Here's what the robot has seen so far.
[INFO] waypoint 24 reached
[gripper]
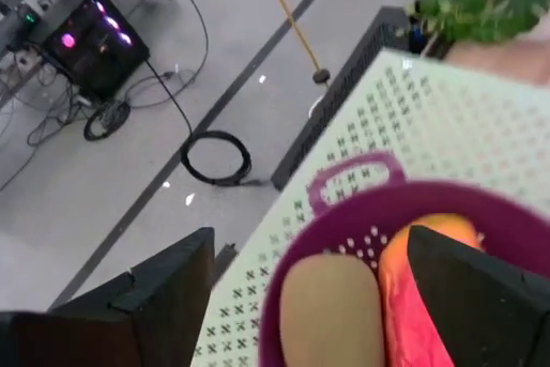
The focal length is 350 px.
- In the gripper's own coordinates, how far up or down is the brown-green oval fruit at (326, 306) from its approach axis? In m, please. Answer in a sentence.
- To bring the jaws onto the brown-green oval fruit at (326, 306) vertically in the wrist view, the gripper should travel 0.053 metres down.
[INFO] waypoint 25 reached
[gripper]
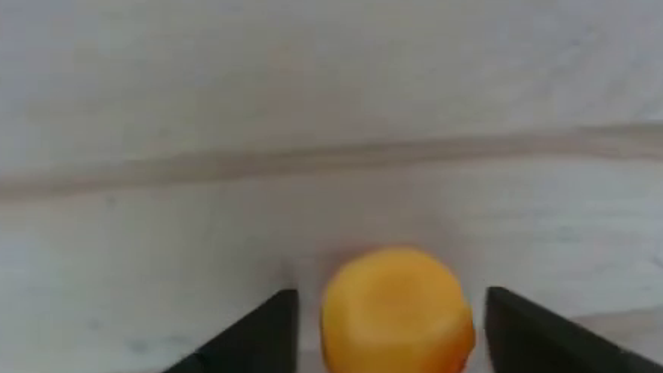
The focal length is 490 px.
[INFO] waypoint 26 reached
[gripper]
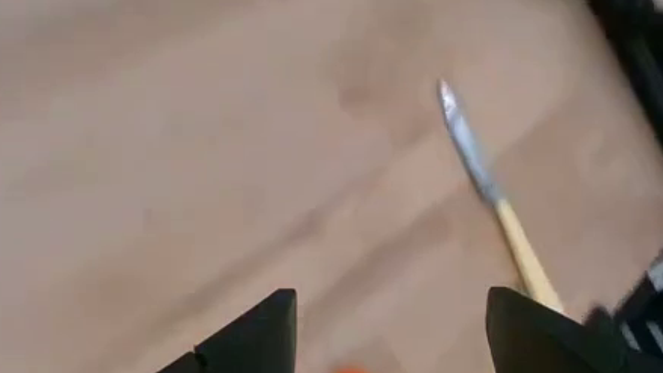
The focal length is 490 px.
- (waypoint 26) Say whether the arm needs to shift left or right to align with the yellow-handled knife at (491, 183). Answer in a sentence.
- With respect to the fingers, the yellow-handled knife at (491, 183) is located on the right.
